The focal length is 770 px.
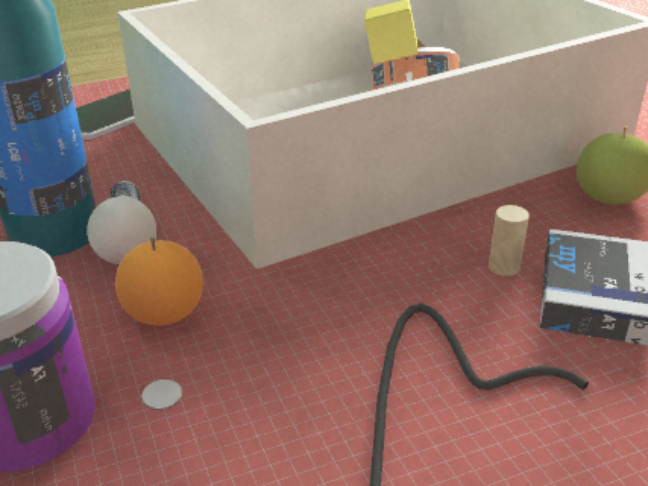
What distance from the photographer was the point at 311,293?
57.0 centimetres

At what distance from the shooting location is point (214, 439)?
1.491ft

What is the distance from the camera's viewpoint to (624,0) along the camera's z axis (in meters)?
1.127

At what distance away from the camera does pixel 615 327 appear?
521 mm

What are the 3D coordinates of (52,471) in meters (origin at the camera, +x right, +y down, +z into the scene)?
(-0.157, 0.132, 0.434)

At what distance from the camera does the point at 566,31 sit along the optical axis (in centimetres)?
77.7

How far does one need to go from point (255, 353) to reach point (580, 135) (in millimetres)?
380

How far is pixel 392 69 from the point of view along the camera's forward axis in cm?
73.5

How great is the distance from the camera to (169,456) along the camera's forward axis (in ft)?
1.456

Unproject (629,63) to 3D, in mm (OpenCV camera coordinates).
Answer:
(268, -158, 696)

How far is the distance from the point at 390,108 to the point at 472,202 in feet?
0.450

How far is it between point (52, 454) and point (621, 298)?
0.376m

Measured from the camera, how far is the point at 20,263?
0.414m

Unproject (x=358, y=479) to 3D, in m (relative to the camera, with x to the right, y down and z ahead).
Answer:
(0.019, 0.132, 0.431)

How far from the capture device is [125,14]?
73.9cm
